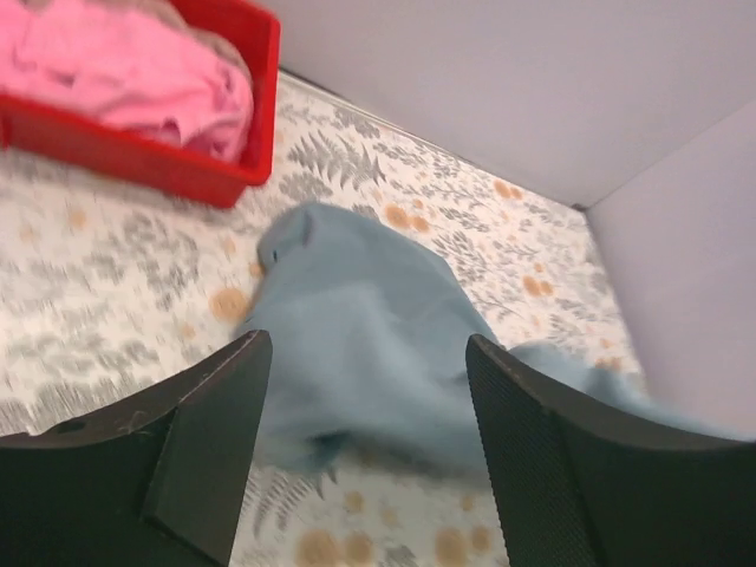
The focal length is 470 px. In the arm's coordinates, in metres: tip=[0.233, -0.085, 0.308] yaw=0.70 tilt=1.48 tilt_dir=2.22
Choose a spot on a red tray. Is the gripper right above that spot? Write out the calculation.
Red tray: pixel (32, 126)
Where the gripper would land: (168, 488)
Offset right in the image ≈ -0.184 m
Offset up in the image ≈ 0.257 m
Image right, in the arm's axes = (cos(yaw), sin(yaw)) = (cos(0.70), sin(0.70)) = (0.765, 0.644)
Image up, in the arm's axes = (-sin(yaw), cos(yaw)) = (-0.644, 0.765)
Move = offset right × image right + offset up × image up = -0.184 × (0.765, 0.644) + 0.257 × (-0.644, 0.765) = (-0.306, 0.078) m
Goal = tip + move = (0.233, -0.085) + (-0.306, 0.078) = (-0.073, -0.007) m
Length of the move = √((-0.306)² + 0.078²) = 0.316 m
Lined up (within 0.02 m)? 0.316 ≥ 0.02, so no
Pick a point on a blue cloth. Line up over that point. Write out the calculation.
Blue cloth: pixel (405, 313)
Where the gripper would land: (168, 488)
Offset right in the image ≈ 0.219 m
Offset up in the image ≈ 0.218 m
Image right, in the arm's axes = (cos(yaw), sin(yaw)) = (cos(0.70), sin(0.70)) = (0.765, 0.644)
Image up, in the arm's axes = (-sin(yaw), cos(yaw)) = (-0.644, 0.765)
Move = offset right × image right + offset up × image up = 0.219 × (0.765, 0.644) + 0.218 × (-0.644, 0.765) = (0.027, 0.308) m
Goal = tip + move = (0.233, -0.085) + (0.027, 0.308) = (0.260, 0.223) m
Length of the move = √(0.027² + 0.308²) = 0.309 m
Lined up before moving (within 0.02 m)? 0.309 ≥ 0.02, so no
